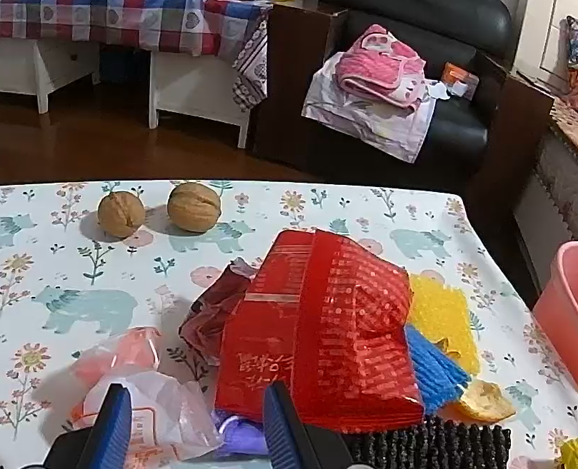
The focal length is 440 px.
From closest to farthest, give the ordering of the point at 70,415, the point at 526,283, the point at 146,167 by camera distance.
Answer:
the point at 70,415, the point at 526,283, the point at 146,167

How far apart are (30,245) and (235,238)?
15.1cm

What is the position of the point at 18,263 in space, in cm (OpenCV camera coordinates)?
(-18.1, 1.6, 25.8)

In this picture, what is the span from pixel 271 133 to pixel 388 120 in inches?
15.64

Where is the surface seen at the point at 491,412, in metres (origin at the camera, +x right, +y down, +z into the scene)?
(0.132, 0.104, 0.239)

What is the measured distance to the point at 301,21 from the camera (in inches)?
47.89

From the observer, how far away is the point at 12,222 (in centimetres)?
28.6

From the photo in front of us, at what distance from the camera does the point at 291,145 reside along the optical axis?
1446 mm

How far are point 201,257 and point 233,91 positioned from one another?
1179mm

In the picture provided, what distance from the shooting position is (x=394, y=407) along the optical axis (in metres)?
0.176

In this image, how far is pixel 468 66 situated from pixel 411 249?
147.5 cm

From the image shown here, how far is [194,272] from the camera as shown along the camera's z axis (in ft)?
0.948

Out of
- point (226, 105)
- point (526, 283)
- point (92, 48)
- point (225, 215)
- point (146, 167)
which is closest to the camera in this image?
point (225, 215)

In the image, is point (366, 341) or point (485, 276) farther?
point (485, 276)

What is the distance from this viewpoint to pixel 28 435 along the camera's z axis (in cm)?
16.8

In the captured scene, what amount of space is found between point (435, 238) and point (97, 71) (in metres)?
2.007

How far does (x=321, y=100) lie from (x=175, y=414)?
4.024 ft

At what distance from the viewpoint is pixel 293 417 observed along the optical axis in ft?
0.322

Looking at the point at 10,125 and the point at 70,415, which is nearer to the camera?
the point at 70,415

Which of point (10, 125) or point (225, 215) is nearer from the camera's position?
point (225, 215)

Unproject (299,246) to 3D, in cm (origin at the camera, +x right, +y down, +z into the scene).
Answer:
(0.5, 0.6, 20.6)

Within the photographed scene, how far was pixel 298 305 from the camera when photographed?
18.8cm

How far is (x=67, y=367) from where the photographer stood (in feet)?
0.677
